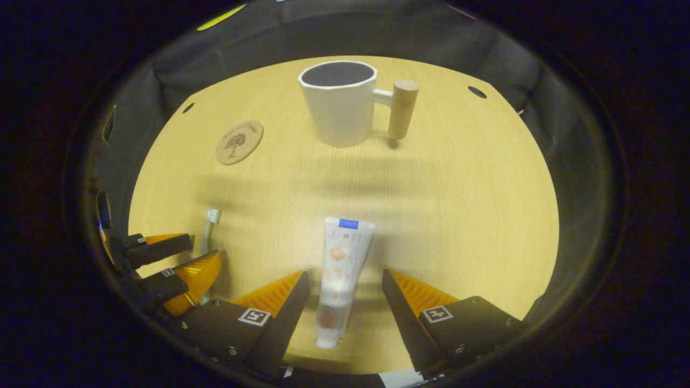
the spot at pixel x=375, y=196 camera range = 7.3in.
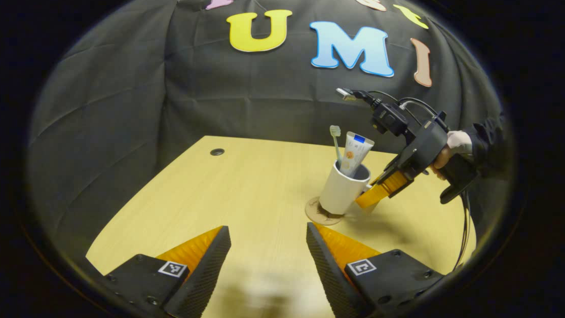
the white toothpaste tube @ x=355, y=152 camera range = 11.3in.
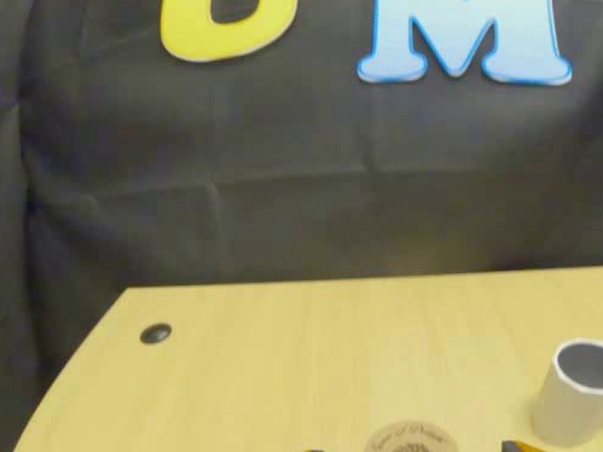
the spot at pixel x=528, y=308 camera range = 21.4in.
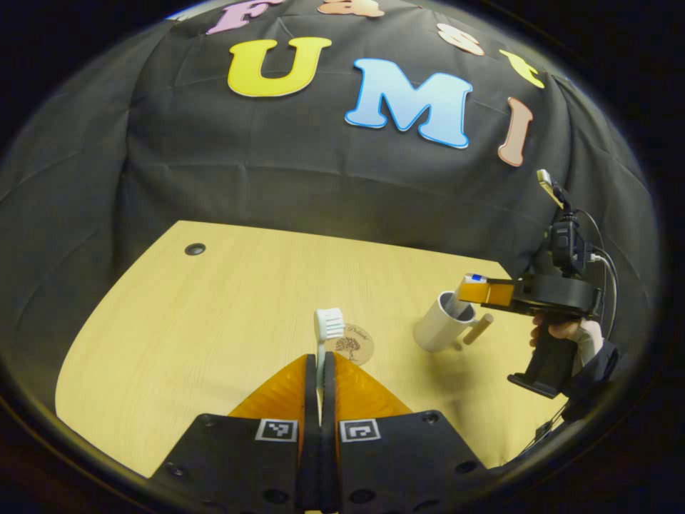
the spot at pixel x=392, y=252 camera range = 28.2in.
